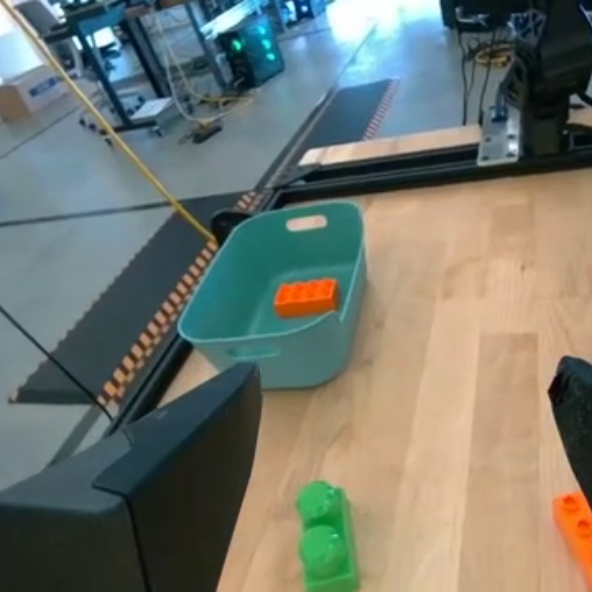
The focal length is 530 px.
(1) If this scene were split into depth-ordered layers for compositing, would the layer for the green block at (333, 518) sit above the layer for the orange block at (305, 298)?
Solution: Yes
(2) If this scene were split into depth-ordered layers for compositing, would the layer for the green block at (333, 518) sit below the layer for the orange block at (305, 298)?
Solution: No
